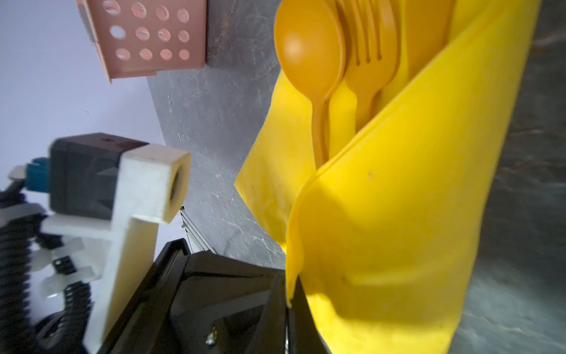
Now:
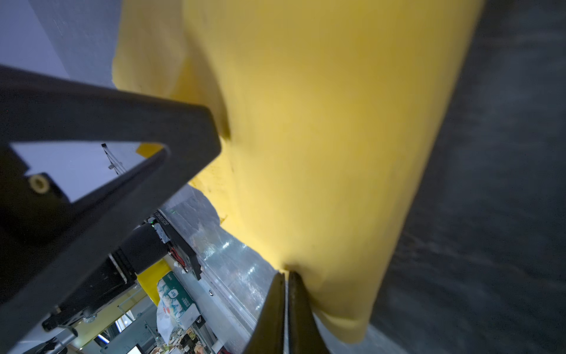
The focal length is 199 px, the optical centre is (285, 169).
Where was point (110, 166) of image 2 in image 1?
[183, 225]
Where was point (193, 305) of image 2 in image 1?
out of view
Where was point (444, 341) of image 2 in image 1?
out of view
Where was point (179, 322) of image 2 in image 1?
out of view
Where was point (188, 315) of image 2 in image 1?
out of view
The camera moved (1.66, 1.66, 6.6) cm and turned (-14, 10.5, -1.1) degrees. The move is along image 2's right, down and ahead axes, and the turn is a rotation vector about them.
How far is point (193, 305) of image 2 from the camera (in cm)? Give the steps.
In image 1: out of view, so can't triangulate
Depth ≈ 58.6 cm
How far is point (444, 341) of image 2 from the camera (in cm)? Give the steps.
In image 1: out of view, so can't triangulate
Depth ≈ 6.1 cm
